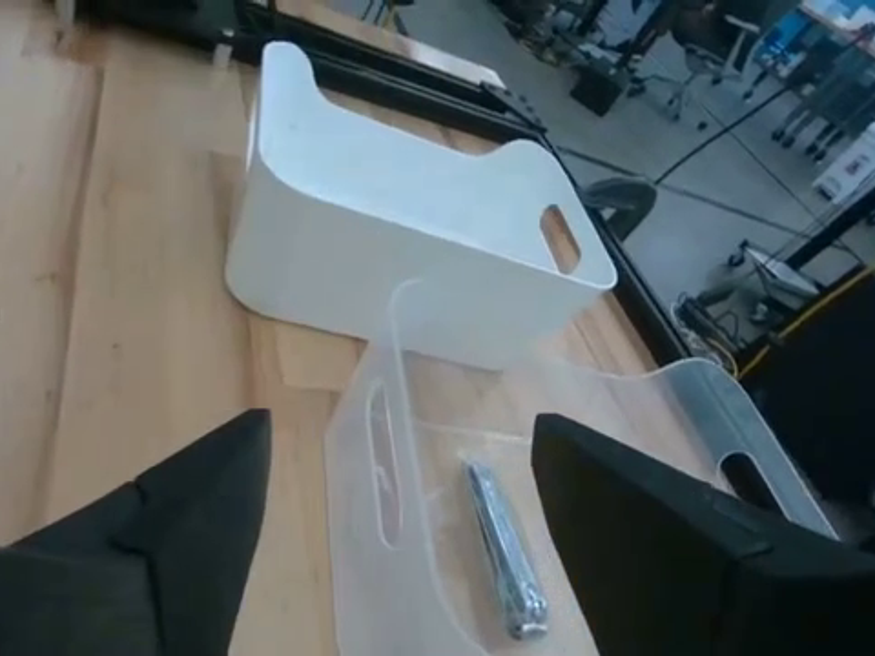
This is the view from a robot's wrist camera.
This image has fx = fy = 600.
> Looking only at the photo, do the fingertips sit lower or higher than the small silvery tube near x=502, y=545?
The fingertips are higher in the photo.
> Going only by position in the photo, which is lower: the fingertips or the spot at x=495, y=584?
The spot at x=495, y=584 is lower in the photo.
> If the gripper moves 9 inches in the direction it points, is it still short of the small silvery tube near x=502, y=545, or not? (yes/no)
no
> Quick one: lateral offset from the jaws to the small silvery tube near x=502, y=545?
I'd say 2.0 inches right.
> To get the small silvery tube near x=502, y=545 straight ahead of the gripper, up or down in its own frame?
Move down.
